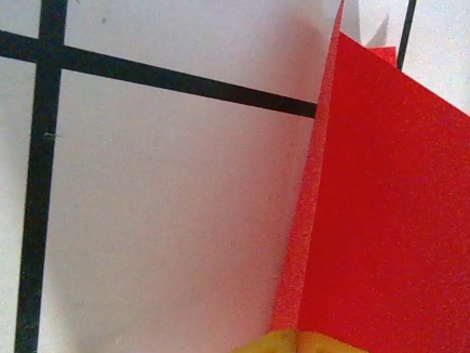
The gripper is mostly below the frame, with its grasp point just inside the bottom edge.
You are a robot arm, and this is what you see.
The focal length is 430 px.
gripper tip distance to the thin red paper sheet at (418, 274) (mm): 59
